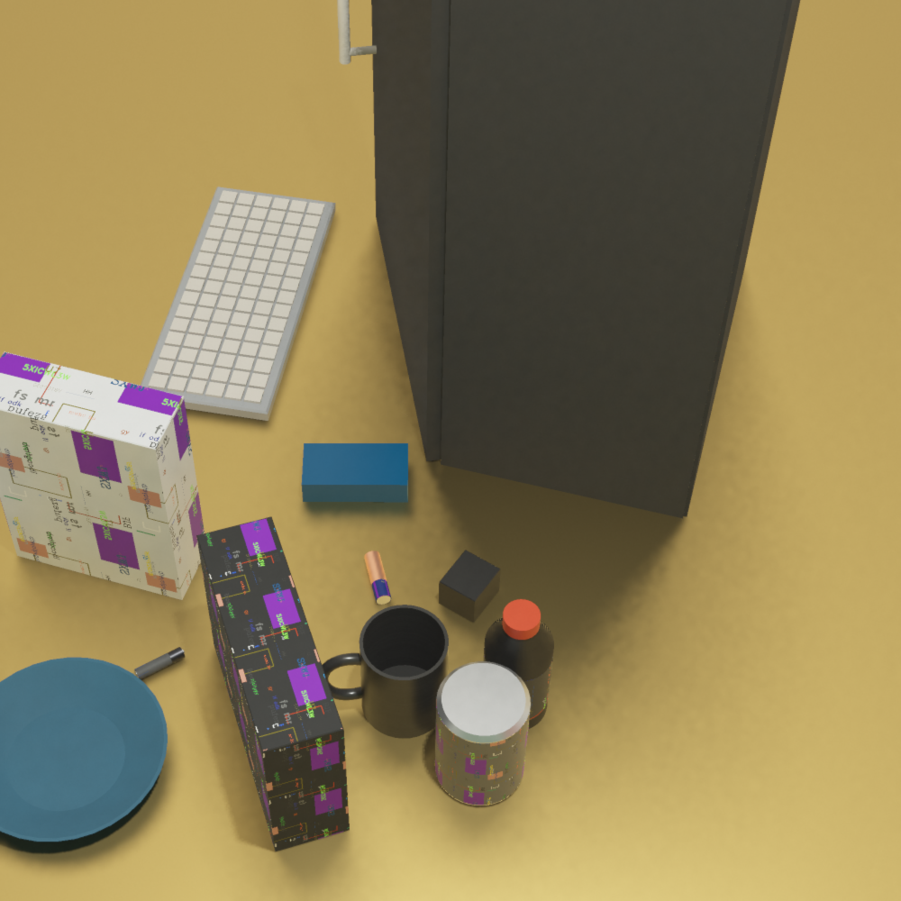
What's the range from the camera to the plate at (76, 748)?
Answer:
Approx. 1.45 m
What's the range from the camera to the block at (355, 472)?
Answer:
Approx. 1.62 m
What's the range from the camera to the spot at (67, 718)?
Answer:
Approx. 1.47 m
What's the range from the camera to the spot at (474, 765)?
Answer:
Approx. 1.38 m
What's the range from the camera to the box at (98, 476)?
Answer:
Approx. 1.44 m
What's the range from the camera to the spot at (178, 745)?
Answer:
Approx. 1.46 m
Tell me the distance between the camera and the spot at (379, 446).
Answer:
Approx. 1.64 m
